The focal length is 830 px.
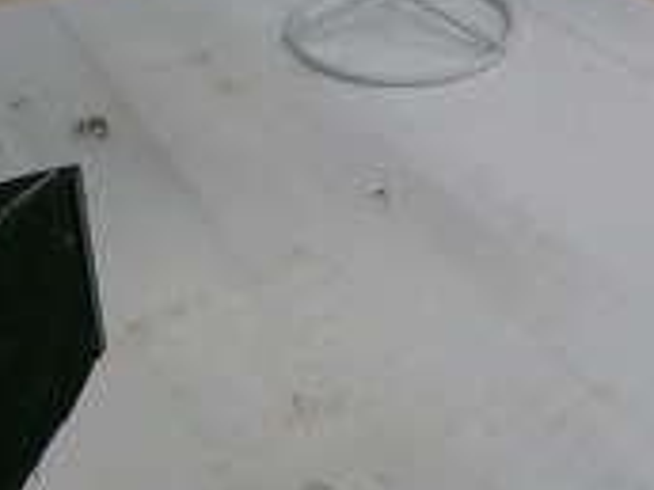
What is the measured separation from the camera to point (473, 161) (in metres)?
0.381

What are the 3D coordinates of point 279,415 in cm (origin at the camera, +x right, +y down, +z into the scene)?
(-1.5, 5.6, 28.5)

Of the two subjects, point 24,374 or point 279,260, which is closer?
point 24,374

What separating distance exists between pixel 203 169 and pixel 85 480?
0.162 meters

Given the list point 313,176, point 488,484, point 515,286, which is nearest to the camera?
point 488,484

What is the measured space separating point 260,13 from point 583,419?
1.106 ft

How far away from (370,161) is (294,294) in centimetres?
8.9

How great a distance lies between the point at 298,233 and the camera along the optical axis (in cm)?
35.4

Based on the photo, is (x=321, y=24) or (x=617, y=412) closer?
(x=617, y=412)

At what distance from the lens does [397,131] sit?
0.405 meters

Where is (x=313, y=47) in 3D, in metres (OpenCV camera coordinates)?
(-0.007, -0.115, 0.472)

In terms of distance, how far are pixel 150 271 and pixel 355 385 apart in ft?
0.337

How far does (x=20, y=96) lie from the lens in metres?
0.453

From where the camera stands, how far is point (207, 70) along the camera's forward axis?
461 millimetres

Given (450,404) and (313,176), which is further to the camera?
(313,176)

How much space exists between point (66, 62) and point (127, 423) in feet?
0.866

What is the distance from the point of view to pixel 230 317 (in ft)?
1.054

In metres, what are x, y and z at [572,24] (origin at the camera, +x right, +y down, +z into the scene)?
(0.147, -0.132, 0.475)

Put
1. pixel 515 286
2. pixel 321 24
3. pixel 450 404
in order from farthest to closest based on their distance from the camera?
pixel 321 24
pixel 515 286
pixel 450 404

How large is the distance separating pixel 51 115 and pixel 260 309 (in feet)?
0.614

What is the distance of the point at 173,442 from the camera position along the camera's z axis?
28.2 cm

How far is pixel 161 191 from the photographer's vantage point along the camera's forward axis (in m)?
0.382

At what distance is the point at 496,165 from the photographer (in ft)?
1.240
